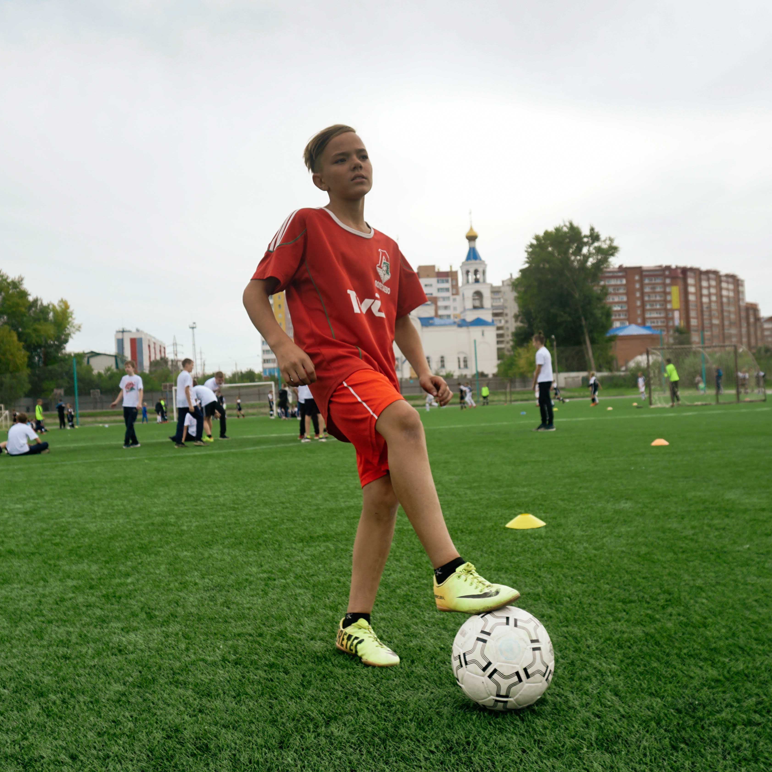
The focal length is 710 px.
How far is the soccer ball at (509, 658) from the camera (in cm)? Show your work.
Endpoints: (509, 605), (509, 710)
True size: about 30.4 cm
Apparent size = 710 - 605 = 105 px
Distance = focal length * true size / apparent size = 710 * 30.4 / 105 = 205.6 cm
